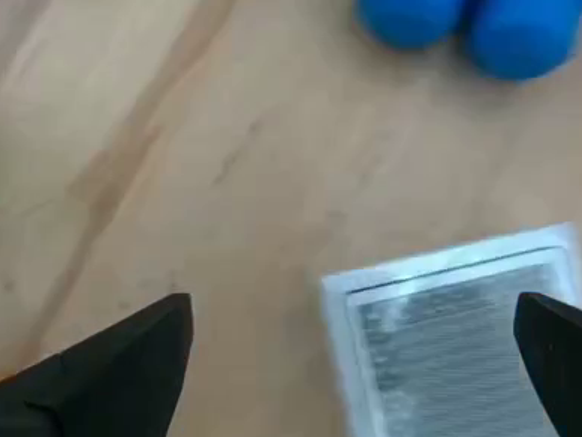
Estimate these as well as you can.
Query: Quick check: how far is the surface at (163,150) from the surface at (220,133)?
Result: 16 millimetres
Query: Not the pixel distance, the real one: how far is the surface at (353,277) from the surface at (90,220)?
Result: 73 millimetres
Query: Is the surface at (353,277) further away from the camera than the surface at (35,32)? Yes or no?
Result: No
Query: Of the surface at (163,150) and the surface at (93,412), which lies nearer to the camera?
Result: The surface at (93,412)
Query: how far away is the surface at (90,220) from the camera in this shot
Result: 134 millimetres
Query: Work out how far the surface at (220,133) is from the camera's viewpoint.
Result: 137 millimetres
